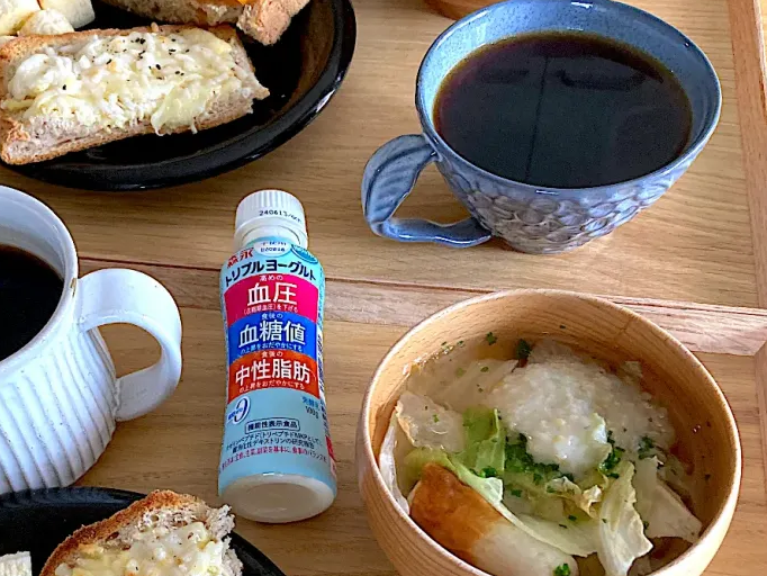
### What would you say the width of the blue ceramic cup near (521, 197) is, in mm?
The blue ceramic cup near (521, 197): about 98 mm.

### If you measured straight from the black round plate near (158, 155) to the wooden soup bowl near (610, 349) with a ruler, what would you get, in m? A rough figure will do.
It comes to 0.22 m.

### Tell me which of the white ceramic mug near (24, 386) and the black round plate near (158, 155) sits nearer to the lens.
The white ceramic mug is the nearer one.

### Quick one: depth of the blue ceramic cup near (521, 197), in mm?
Depth: 576 mm.

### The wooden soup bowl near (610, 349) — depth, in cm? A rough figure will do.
Around 54 cm.

